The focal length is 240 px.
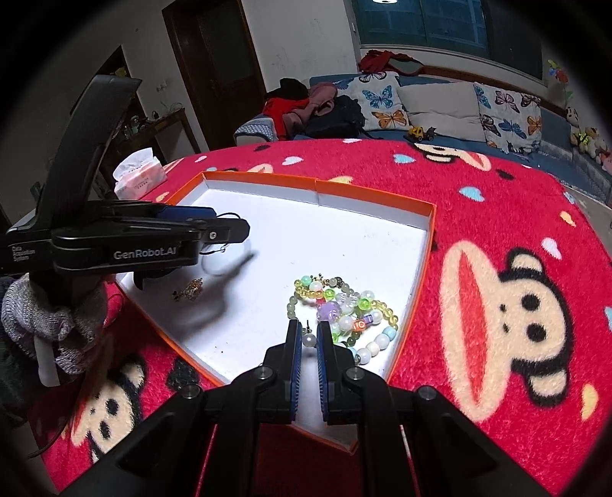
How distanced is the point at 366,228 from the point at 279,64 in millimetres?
2004

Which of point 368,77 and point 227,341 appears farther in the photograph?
point 368,77

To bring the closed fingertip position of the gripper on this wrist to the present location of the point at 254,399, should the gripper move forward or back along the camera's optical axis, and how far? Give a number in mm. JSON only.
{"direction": "back", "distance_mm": 62}

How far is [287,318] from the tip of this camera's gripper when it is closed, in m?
0.037

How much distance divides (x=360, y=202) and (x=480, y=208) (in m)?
0.136

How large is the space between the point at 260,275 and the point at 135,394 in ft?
0.504

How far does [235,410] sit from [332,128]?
1.377m

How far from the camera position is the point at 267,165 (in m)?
0.338

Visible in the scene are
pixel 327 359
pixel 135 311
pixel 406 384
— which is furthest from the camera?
pixel 135 311

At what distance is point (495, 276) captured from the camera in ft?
0.483

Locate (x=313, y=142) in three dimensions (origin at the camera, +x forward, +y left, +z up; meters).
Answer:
(0.376, -0.013, 0.216)

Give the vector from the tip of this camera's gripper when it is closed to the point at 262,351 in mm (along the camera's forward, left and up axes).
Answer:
(20, 31, -22)

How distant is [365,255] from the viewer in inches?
7.38

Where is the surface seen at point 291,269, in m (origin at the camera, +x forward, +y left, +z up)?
(0.191, 0.012, -0.004)

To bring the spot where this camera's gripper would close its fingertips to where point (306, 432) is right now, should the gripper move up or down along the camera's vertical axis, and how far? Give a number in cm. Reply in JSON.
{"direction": "down", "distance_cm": 4.8}

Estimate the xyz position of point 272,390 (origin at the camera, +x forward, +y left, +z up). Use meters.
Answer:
(0.074, 0.012, -0.045)

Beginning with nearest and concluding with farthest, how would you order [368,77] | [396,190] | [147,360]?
1. [147,360]
2. [396,190]
3. [368,77]

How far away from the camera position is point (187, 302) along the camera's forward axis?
0.615 feet

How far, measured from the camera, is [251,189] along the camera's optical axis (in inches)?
10.76

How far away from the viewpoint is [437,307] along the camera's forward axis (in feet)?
0.483

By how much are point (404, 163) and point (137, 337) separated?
0.369 meters

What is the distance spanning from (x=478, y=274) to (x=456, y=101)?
1.640 meters

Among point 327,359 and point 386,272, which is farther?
point 386,272

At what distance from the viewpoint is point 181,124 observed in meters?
2.003

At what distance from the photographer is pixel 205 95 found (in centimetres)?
179.9

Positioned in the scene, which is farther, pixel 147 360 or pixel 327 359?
pixel 147 360

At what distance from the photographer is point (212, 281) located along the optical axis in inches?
7.78
